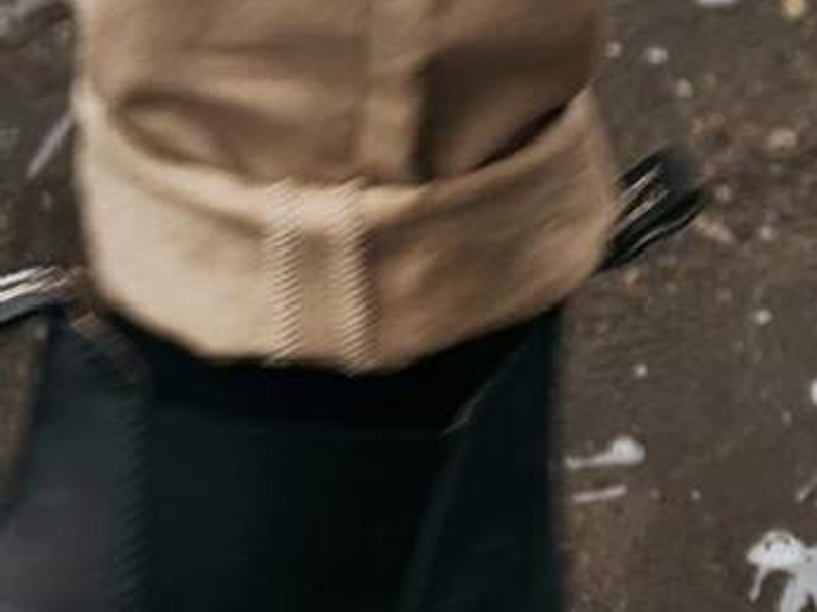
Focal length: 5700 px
Q: How far into the scene is the rolled trouser cuff at 344,244, counting from the camera in feet? Return JSON.
A: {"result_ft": 4.9}
Q: Any idea how far the spot at pixel 15,175 is from the rolled trouser cuff at 344,244 in feet? Return JSON.
A: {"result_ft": 1.8}
Q: State how much farther from the camera the spot at pixel 630,460 is than the spot at pixel 65,498. (Unit: feet) Return JSON.
A: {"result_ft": 1.0}
Q: Could you estimate how far the spot at pixel 175,134 is from the camera in feet? Return JSON.
A: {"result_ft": 4.9}
Q: In three-dimensional space, how far apart are the spot at pixel 65,498 and the spot at pixel 175,134 in feet? Return JSON.
A: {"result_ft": 0.4}
